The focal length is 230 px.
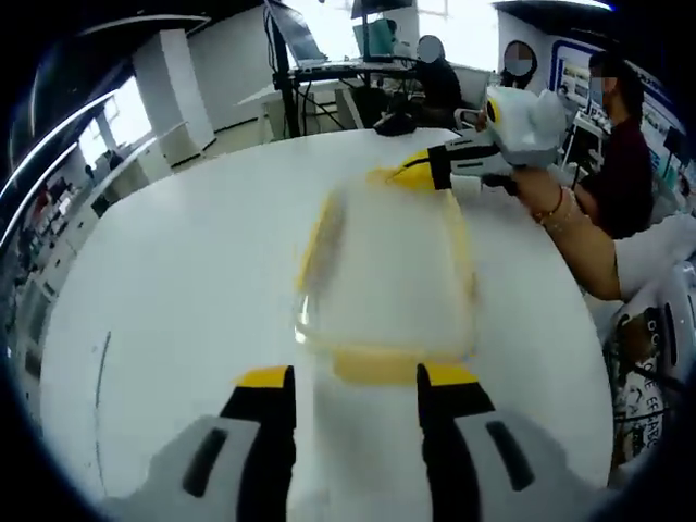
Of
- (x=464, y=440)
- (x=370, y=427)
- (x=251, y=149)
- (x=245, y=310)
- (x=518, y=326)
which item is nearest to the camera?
(x=464, y=440)

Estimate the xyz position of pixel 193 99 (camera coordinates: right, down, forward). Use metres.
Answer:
(-2.667, -2.677, 2.378)

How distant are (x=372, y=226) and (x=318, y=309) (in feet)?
0.335

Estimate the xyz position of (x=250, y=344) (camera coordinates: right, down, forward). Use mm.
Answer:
(-81, 66, 160)

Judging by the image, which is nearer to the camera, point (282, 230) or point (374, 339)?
point (374, 339)

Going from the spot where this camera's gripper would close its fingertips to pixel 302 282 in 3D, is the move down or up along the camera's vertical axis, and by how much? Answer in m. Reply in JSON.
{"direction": "up", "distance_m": 0.031}

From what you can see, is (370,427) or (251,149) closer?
(370,427)

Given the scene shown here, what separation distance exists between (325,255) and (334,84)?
1.620 metres

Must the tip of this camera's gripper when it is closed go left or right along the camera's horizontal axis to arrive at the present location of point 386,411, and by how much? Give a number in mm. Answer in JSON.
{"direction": "right", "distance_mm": 24}

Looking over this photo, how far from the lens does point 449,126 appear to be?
1.230 m

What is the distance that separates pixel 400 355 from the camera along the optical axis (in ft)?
0.484

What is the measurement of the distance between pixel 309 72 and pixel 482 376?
58.5cm

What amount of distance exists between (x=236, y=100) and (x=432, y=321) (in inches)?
185.24

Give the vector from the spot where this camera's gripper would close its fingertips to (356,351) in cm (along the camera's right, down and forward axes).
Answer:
(0.5, 1.4, 2.8)

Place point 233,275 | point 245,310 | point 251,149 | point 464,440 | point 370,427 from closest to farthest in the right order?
point 464,440 → point 370,427 → point 245,310 → point 233,275 → point 251,149

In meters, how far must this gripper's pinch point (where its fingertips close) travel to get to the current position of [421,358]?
0.057

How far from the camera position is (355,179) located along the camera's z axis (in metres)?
0.291

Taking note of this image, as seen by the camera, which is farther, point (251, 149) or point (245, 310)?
point (251, 149)

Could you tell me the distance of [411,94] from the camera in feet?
4.367

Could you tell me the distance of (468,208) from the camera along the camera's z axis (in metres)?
0.241

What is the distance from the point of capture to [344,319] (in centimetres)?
17.0

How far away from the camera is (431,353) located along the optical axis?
0.477 feet

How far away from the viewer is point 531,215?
8.98 inches

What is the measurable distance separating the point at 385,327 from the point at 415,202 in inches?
6.05

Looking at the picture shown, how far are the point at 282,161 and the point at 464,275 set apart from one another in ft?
1.100

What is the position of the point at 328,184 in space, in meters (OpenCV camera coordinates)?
(-0.032, -0.100, 0.289)

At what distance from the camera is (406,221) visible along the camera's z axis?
232 millimetres
